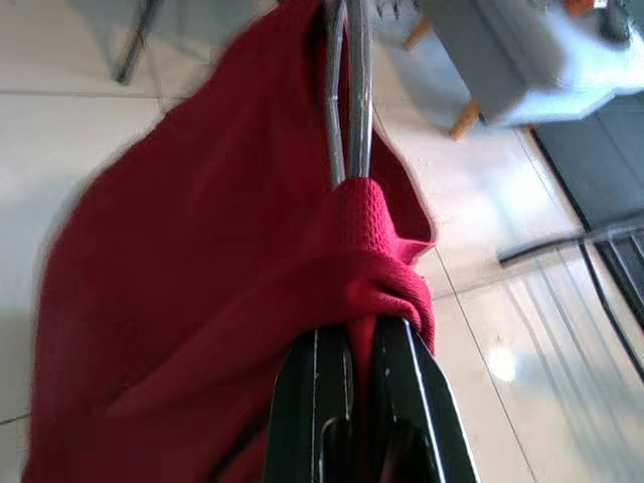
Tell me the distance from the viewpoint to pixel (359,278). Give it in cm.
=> ~7.7 cm
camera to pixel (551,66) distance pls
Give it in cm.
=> ~92.2 cm
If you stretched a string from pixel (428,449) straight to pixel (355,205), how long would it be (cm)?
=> ~4.6 cm
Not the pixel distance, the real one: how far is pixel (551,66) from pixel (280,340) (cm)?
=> ~106.6 cm
